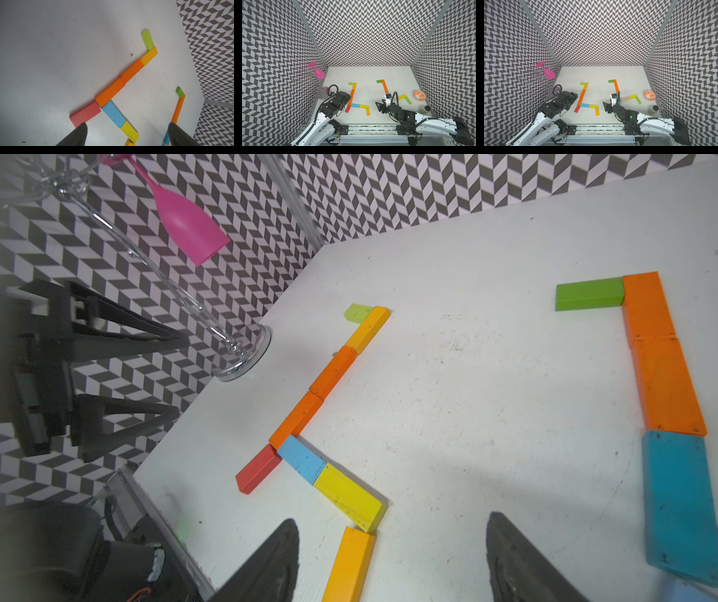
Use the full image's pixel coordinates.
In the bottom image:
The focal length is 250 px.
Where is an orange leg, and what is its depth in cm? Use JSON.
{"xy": [349, 564], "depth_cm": 22.1}
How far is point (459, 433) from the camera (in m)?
0.261
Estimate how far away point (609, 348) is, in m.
0.251
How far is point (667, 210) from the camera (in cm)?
32.2
